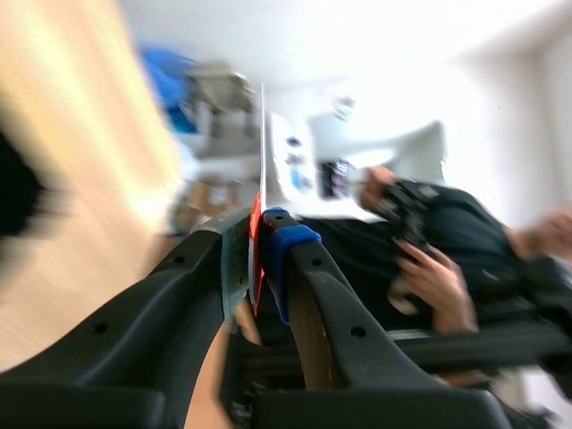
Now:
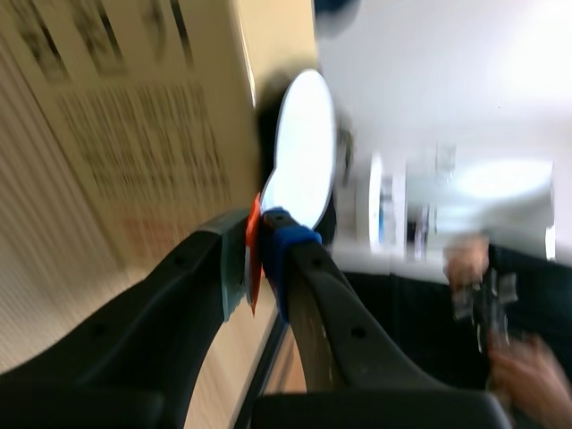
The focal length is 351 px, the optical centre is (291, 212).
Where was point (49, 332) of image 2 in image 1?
out of view
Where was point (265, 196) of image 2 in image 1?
moved
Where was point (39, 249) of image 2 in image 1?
out of view
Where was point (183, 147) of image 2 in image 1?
out of view
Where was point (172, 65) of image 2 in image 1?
out of view
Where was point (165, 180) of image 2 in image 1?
out of view
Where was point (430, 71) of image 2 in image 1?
[310, 22]
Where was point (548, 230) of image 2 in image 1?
[443, 163]
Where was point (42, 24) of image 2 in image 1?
out of view
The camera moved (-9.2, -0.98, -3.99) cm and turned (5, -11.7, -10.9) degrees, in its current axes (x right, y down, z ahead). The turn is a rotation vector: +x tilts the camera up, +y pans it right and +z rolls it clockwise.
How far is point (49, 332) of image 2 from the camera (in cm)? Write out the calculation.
Match in image 1: out of view, so can't triangulate
Estimated depth ≈ 16.3 cm
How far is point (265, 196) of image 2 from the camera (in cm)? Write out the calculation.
Match in image 1: it moved, so can't triangulate
Estimated depth ≈ 12.6 cm
